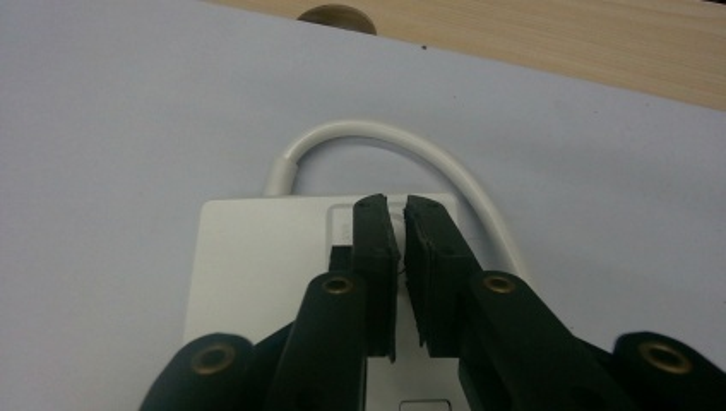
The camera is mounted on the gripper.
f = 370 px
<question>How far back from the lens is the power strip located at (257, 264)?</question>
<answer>11.4 centimetres.</answer>
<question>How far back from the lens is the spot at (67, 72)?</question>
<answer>17.4 centimetres.</answer>
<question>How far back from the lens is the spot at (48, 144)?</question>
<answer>15.9 centimetres.</answer>
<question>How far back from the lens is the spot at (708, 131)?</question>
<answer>15.5 centimetres.</answer>
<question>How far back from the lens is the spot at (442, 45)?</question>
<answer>20.3 centimetres.</answer>
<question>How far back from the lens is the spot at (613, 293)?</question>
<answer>13.3 centimetres.</answer>
